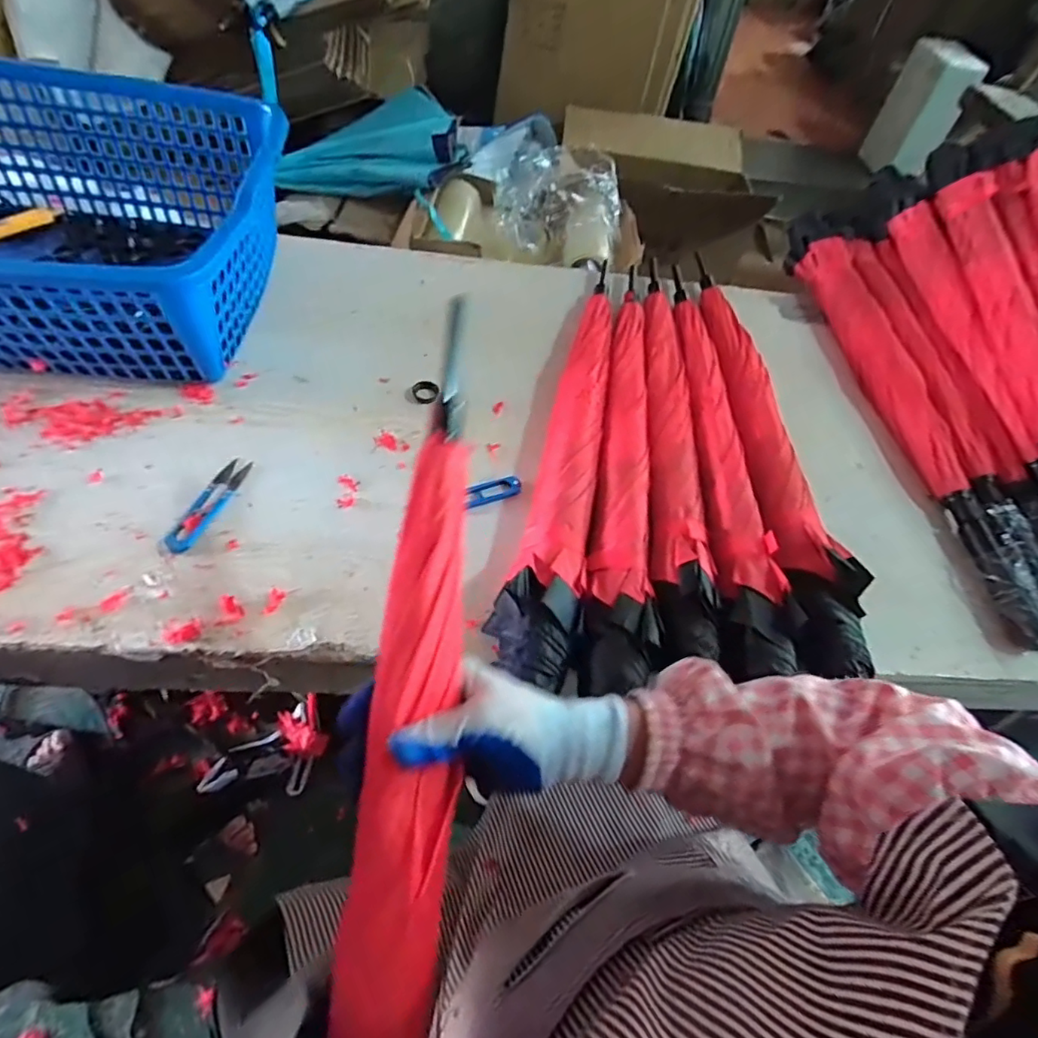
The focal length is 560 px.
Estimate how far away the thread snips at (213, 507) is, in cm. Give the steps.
Edge pixels: (246, 462), (169, 553)
Real size ≈ 11.7 cm
Size in the image = √((246 - 169)² + (553 - 462)²) = 119 px
Distance from the camera = focal length · real size / size in the image = 560 · 11.7 / 119 = 55.1 cm
